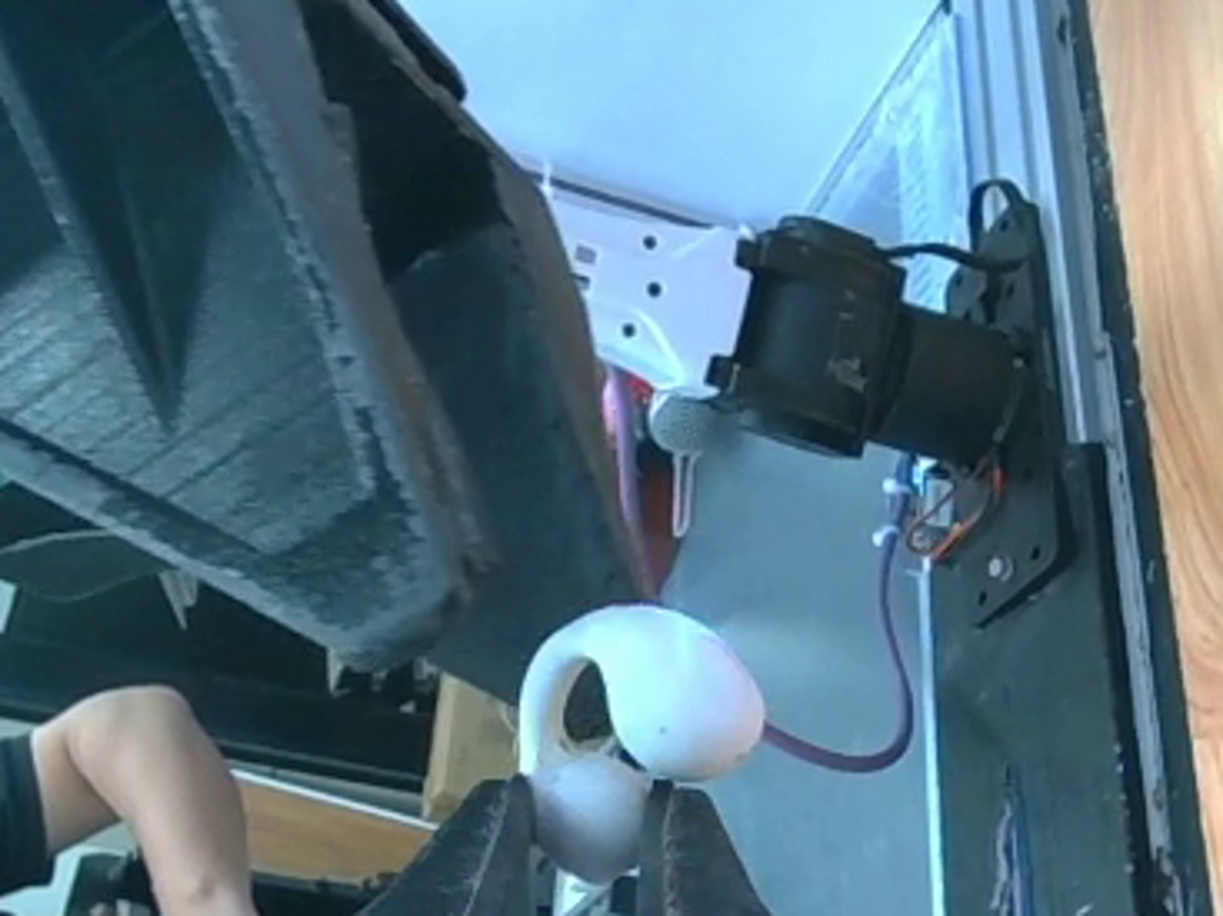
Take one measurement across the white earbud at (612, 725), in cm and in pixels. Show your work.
True span ≈ 1.8 cm
Edges: (541, 651), (664, 778)
Apparent span = √((664 − 541)² + (778 − 651)²) = 177 px
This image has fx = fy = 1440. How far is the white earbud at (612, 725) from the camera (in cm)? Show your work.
Depth = focal length × true span / apparent span = 1440 × 1.8 / 177 = 14.6 cm
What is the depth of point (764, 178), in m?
0.950
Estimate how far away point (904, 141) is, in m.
0.831
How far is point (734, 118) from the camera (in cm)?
90.6
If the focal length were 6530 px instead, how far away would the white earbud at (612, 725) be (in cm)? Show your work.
Depth = focal length × true span / apparent span = 6530 × 1.8 / 177 = 66.4 cm
